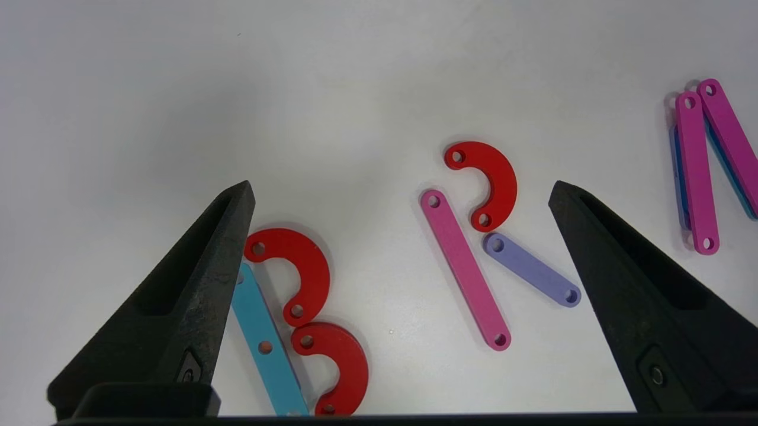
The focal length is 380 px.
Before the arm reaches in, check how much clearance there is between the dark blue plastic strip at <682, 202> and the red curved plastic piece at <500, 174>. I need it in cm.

14.1 cm

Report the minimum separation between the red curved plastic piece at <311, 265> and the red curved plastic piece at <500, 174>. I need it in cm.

10.9 cm

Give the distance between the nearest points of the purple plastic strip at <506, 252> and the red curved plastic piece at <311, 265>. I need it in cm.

11.5 cm

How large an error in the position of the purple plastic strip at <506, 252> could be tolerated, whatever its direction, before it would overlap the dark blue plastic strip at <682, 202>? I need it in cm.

10.6 cm

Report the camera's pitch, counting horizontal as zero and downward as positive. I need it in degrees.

82 deg

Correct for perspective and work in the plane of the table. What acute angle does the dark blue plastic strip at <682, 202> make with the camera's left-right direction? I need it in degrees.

82 deg

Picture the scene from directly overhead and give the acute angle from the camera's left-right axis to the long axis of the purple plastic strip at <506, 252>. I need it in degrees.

34 deg

